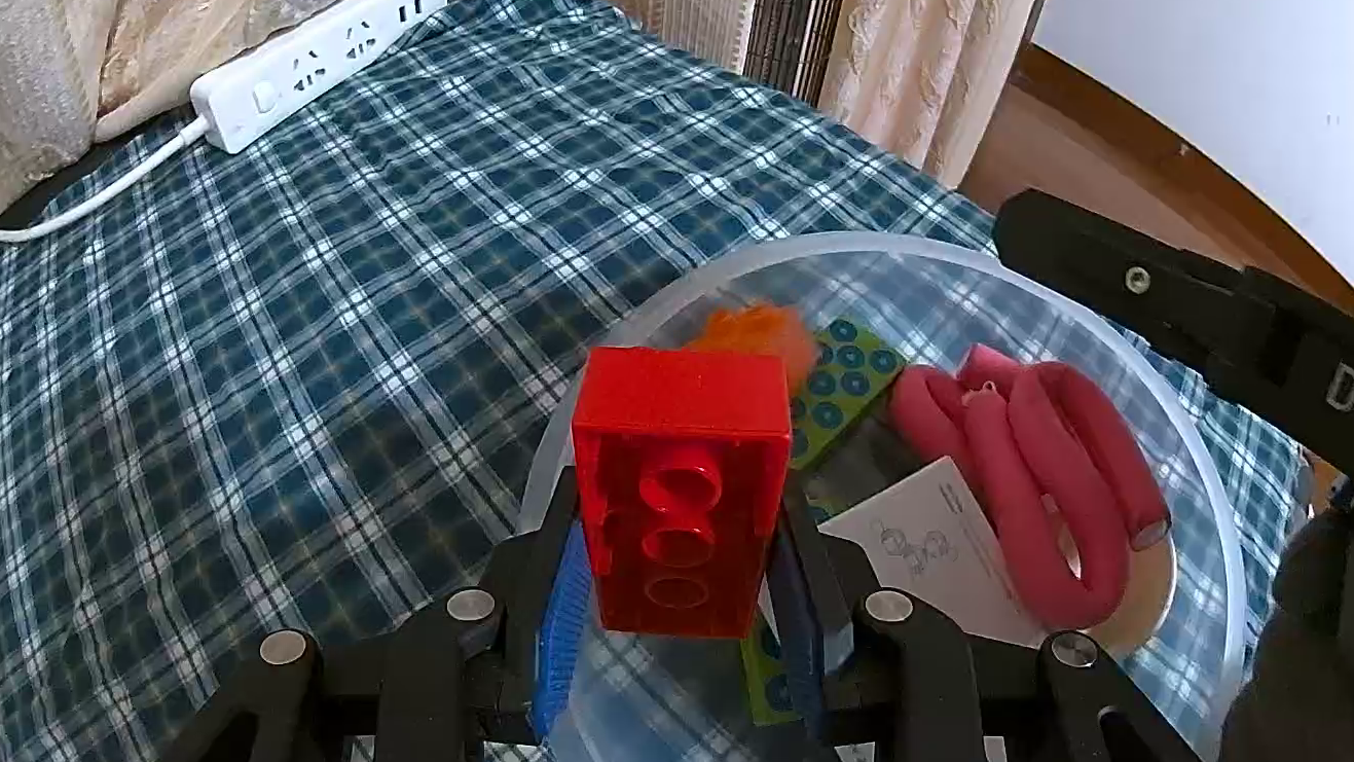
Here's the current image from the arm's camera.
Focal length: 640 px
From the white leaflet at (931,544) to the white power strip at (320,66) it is 386 mm.
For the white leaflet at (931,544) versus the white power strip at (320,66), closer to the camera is the white leaflet.
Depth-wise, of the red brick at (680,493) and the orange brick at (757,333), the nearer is the red brick.
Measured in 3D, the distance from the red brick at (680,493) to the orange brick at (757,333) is 94 mm.
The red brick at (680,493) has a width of 32 mm.
